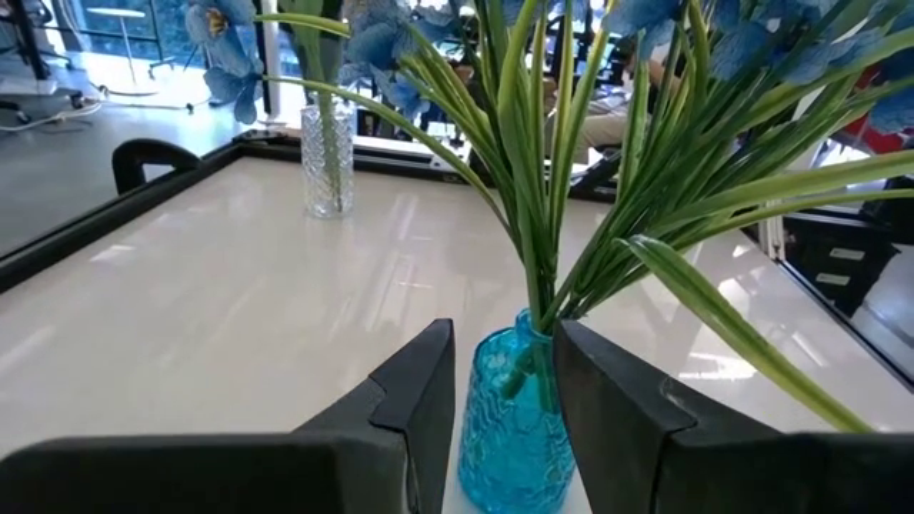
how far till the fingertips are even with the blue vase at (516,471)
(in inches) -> Around 3.3 inches forward.
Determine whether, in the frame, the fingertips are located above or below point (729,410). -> The fingertips appear above point (729,410) in the frame.
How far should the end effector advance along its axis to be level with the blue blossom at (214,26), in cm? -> Approximately 9.2 centimetres.
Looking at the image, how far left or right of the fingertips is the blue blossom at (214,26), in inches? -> 4.0 inches left to line up with the blue blossom at (214,26).
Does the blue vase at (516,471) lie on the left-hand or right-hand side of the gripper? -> Confirmed: right.
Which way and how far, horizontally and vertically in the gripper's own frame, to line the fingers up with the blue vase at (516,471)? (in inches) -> The alignment correction needed for the blue vase at (516,471) in the tool frame is 0.7 inches right and 4.8 inches down.
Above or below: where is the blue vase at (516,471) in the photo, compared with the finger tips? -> The blue vase at (516,471) appears below the finger tips in the photo.
